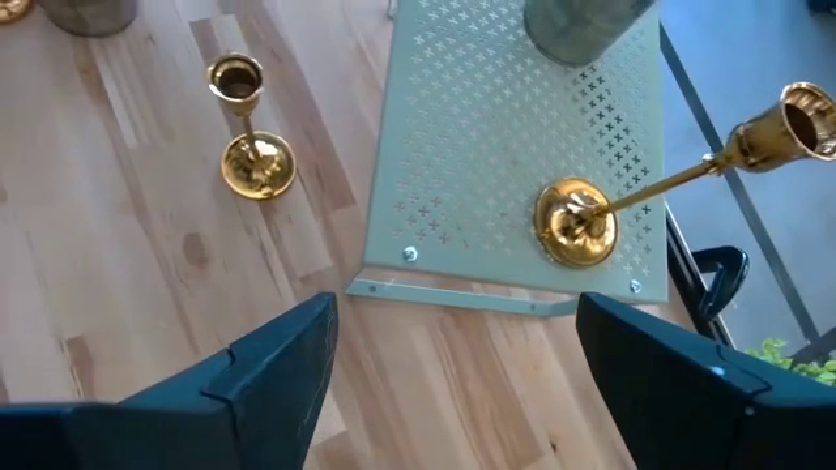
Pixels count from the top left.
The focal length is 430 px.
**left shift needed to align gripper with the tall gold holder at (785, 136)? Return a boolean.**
False

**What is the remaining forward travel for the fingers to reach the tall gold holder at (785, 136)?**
The tall gold holder at (785, 136): 2.4 inches.

